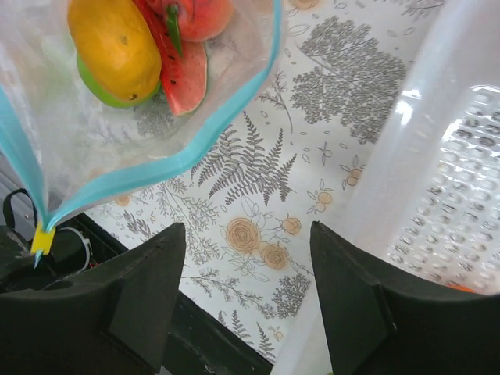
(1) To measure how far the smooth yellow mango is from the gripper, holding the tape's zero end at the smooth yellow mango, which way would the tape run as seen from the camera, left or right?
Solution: right
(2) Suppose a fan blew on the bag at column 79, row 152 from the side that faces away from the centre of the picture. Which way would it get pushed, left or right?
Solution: right
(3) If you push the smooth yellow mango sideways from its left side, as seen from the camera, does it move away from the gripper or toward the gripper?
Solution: toward the gripper
